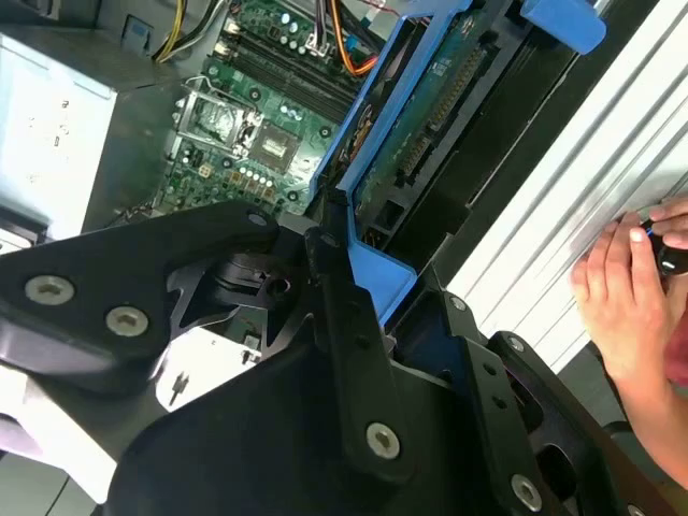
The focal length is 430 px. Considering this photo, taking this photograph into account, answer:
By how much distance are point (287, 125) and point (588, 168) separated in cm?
31.4

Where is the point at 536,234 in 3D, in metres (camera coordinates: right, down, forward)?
(0.219, -0.024, 0.478)

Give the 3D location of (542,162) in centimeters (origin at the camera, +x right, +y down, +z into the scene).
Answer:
(20.8, -9.7, 44.1)

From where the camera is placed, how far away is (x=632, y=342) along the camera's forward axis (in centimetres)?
47.4

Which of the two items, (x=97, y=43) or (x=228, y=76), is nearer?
(x=97, y=43)

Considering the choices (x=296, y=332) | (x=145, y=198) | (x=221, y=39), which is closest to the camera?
(x=296, y=332)

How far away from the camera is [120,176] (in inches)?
13.55

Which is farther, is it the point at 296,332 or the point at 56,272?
the point at 296,332

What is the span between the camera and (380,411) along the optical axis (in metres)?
0.067

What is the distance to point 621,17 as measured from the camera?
0.230 metres

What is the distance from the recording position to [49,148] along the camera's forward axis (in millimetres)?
292

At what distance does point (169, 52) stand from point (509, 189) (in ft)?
1.037

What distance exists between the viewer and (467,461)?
75 millimetres

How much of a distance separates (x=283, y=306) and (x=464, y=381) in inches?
1.79

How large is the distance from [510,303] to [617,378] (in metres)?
0.166

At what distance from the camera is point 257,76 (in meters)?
0.391

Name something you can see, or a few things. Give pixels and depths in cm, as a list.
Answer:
- ribbed bench [559, 215]: 46.7 cm

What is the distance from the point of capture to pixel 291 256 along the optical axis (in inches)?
4.44
